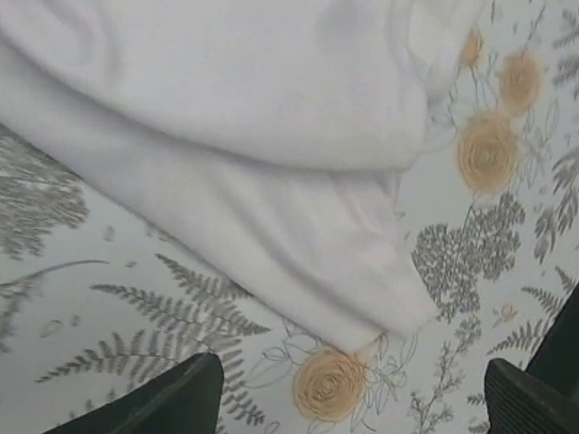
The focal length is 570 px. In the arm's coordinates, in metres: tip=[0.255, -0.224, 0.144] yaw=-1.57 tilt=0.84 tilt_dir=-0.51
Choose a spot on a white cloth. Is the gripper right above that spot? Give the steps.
White cloth: at (240, 91)
Where the gripper would land: (223, 298)
Error right in the picture ≈ 0.001 m
Error up in the picture ≈ 0.083 m
Picture right, in the arm's axes = (cos(yaw), sin(yaw)) = (cos(-1.57), sin(-1.57)) = (0.001, -1.000)
Picture up, in the arm's axes = (-sin(yaw), cos(yaw)) = (1.000, 0.001)
Move = error right × picture right + error up × picture up = 0.001 × (0.001, -1.000) + 0.083 × (1.000, 0.001) = (0.083, -0.001) m
Goal = tip + move = (0.255, -0.224) + (0.083, -0.001) = (0.338, -0.225) m
Length of the move = √(0.083² + (-0.001)²) = 0.083 m
Lined up (within 0.02 m)? 0.083 ≥ 0.02, so no
